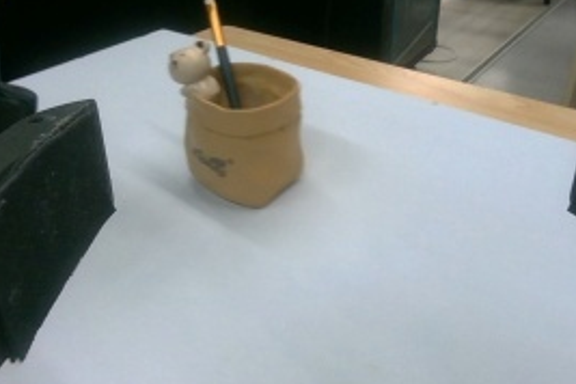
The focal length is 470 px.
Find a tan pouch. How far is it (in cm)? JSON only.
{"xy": [242, 145], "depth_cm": 29.1}
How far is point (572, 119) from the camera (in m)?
0.444
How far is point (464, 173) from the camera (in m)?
0.346
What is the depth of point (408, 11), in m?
1.778
